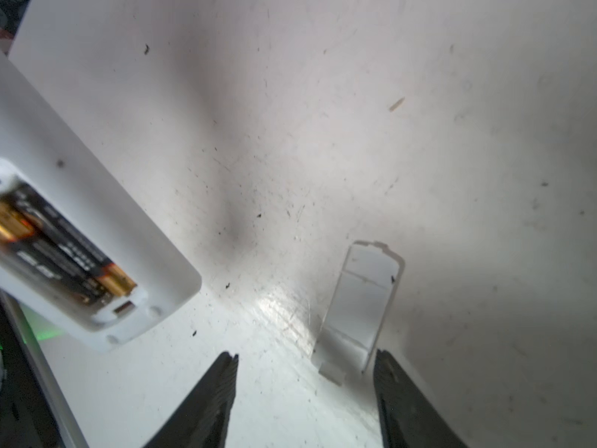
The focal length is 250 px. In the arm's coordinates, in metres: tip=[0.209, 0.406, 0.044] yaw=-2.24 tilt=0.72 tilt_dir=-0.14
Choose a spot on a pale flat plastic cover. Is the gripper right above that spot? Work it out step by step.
Pale flat plastic cover: at (363, 307)
Spot straight below the gripper: (328, 338)
Offset right in the picture ≈ 0.017 m
Offset up in the picture ≈ 0.016 m
Picture right, in the arm's axes = (cos(yaw), sin(yaw)) = (cos(-2.24), sin(-2.24)) = (-0.620, -0.784)
Picture up, in the arm's axes = (-sin(yaw), cos(yaw)) = (0.784, -0.620)
Move = offset right × picture right + offset up × picture up = 0.017 × (-0.620, -0.784) + 0.016 × (0.784, -0.620) = (0.002, -0.023) m
Target = tip + move = (0.209, 0.406) + (0.002, -0.023) = (0.211, 0.383) m
Distance to move = √(0.002² + (-0.023)²) = 0.023 m
Lined up (within 0.02 m)? 0.023 ≥ 0.02, so no
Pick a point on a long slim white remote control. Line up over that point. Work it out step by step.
Long slim white remote control: at (96, 195)
Spot straight below the gripper: (328, 338)
Offset right in the picture ≈ -0.057 m
Offset up in the picture ≈ 0.057 m
Picture right, in the arm's axes = (cos(yaw), sin(yaw)) = (cos(-2.24), sin(-2.24)) = (-0.620, -0.784)
Picture up, in the arm's axes = (-sin(yaw), cos(yaw)) = (0.784, -0.620)
Move = offset right × picture right + offset up × picture up = -0.057 × (-0.620, -0.784) + 0.057 × (0.784, -0.620) = (0.080, 0.009) m
Target = tip + move = (0.209, 0.406) + (0.080, 0.009) = (0.289, 0.415) m
Distance to move = √(0.080² + 0.009²) = 0.081 m
Already lined up (within 0.02 m)? 0.081 ≥ 0.02, so no
